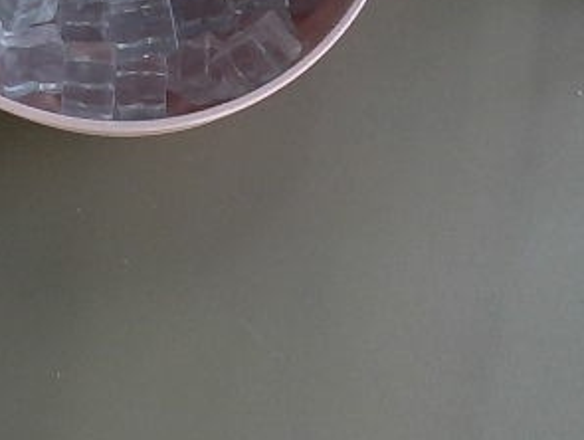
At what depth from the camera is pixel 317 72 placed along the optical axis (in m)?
0.41

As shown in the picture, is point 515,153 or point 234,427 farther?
point 515,153

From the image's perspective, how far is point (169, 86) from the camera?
1.120 ft

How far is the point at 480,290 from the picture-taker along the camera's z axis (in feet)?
1.34

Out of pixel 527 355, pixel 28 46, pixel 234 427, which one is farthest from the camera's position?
pixel 527 355

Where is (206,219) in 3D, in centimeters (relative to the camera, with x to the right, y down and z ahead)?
(-3.7, 0.0, 39.4)

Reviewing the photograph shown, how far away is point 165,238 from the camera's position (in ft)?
1.28

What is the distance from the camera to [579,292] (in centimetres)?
41.6

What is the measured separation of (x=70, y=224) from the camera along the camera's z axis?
38.4 centimetres

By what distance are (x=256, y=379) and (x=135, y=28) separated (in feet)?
0.50

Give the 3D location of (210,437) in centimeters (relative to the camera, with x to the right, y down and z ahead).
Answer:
(-3.4, 9.1, 38.1)

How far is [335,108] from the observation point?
41.1 centimetres

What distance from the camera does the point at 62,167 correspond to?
38.7 cm

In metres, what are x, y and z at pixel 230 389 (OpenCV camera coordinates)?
(-0.026, 0.072, 0.385)

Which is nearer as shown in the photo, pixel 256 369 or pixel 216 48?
pixel 216 48

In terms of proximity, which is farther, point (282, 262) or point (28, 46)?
point (282, 262)

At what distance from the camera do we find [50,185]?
38.5 cm

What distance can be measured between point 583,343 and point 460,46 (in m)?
0.14

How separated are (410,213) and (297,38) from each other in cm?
11.0

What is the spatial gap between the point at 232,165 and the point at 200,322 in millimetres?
69

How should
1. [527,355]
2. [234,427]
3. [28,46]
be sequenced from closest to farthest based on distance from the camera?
[28,46] < [234,427] < [527,355]

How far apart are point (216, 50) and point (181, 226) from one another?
86mm

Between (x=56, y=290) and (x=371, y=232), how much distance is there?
0.14m
